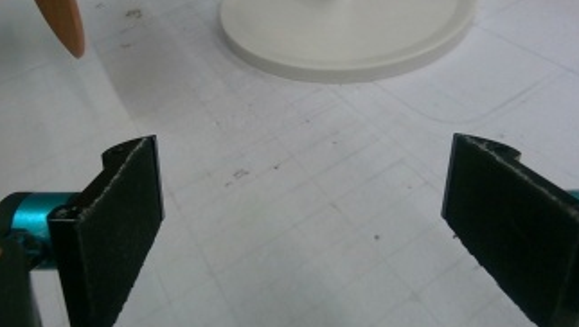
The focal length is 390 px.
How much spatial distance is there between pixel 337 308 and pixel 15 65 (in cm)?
34.4

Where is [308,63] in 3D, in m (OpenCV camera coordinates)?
(0.013, -0.069, 0.269)

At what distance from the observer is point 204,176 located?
22.9cm

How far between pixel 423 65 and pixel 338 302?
0.173 m

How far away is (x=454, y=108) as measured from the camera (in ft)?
0.801

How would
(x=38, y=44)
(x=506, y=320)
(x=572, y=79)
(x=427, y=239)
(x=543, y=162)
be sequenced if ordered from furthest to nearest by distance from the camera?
1. (x=38, y=44)
2. (x=572, y=79)
3. (x=543, y=162)
4. (x=427, y=239)
5. (x=506, y=320)

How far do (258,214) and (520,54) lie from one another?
0.685 ft

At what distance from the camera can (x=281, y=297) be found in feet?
0.592

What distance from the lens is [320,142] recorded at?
237mm

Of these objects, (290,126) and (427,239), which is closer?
(427,239)

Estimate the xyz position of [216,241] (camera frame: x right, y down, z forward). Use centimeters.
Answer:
(-3.8, 4.0, 20.1)

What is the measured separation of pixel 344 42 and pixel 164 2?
0.200 metres

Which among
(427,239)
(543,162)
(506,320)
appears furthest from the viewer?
(543,162)

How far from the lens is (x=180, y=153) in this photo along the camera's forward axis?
9.55 inches

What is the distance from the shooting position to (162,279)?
0.191m

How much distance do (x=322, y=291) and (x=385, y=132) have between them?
4.12 inches

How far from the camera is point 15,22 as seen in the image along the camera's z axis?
38.2 centimetres

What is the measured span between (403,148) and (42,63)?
12.23 inches

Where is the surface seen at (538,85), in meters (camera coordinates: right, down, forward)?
(0.154, -0.049, 0.250)

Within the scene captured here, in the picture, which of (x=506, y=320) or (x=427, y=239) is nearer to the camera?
(x=506, y=320)

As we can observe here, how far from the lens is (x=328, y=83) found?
0.270 m

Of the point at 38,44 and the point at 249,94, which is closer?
the point at 249,94

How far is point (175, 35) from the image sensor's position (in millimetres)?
332
